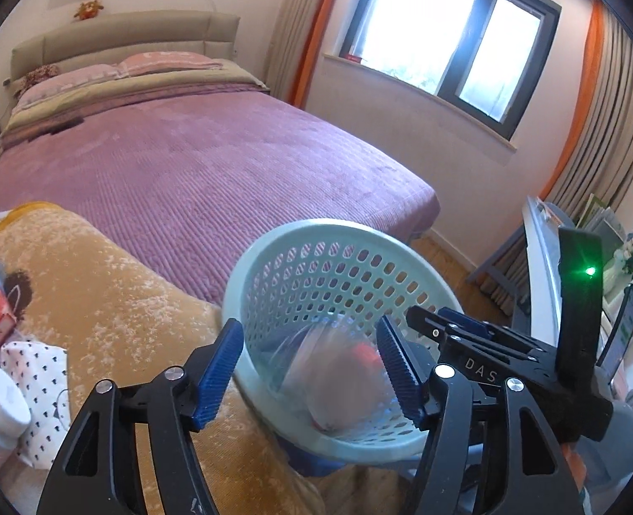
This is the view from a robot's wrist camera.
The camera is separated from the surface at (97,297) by 0.12 meters.
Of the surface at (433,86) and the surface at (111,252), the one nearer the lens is the surface at (111,252).
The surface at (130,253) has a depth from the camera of 0.37 meters.
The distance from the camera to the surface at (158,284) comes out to 0.16 meters.
